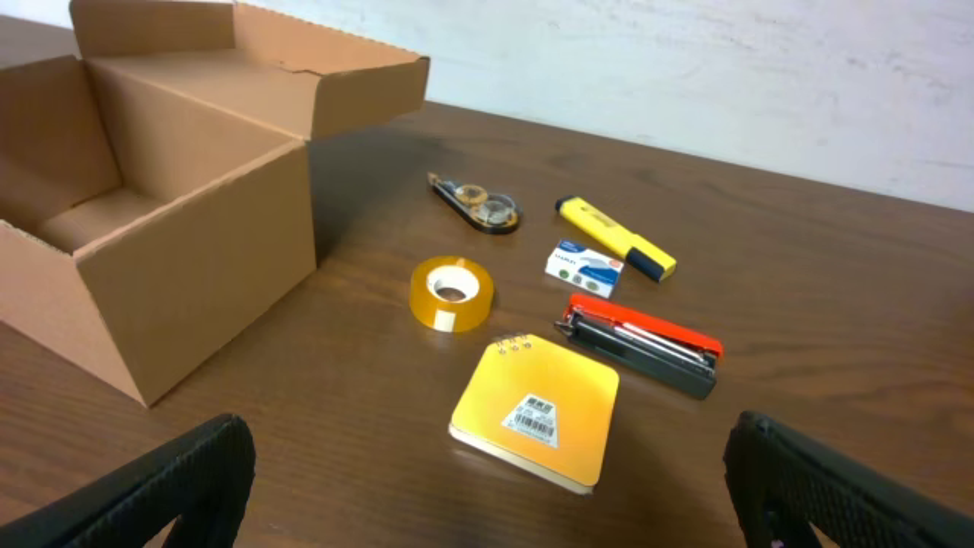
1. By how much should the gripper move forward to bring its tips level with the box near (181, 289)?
14.3 centimeters.
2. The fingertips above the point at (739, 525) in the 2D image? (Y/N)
Y.
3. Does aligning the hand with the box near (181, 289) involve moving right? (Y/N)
N.
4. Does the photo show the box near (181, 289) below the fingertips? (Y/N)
N.
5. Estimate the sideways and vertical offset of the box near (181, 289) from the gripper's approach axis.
Left 14.9 centimeters / down 3.7 centimeters.
